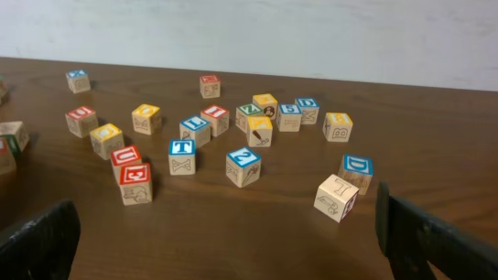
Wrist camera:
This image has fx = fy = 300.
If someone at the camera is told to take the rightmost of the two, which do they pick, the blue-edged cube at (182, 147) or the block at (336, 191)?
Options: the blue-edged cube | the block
the block

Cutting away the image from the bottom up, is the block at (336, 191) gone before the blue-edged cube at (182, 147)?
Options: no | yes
yes

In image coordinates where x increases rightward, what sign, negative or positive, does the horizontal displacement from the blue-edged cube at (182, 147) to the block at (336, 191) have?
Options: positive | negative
positive

